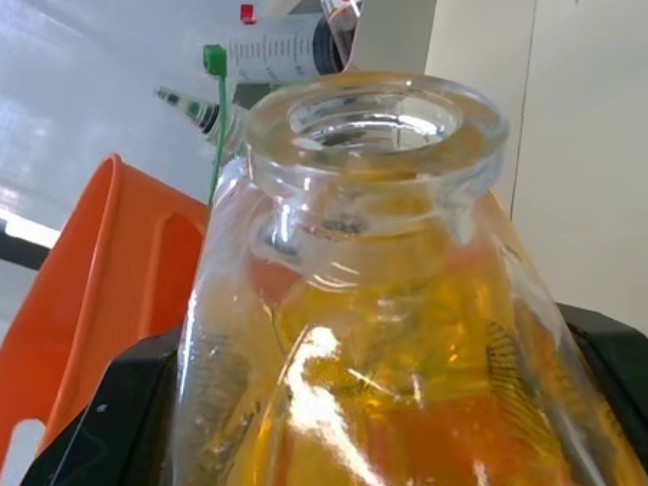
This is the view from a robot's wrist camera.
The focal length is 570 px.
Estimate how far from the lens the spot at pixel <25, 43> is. Approximately 64.0 cm.
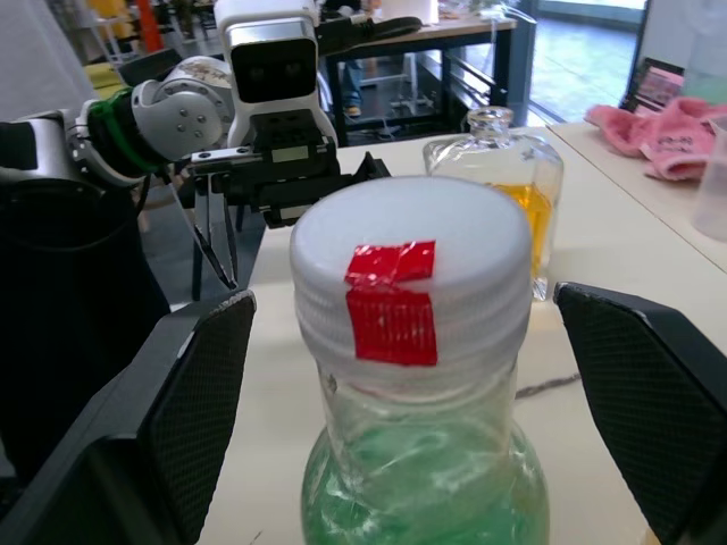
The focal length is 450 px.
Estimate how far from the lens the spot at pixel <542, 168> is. Approximately 29.0 cm.
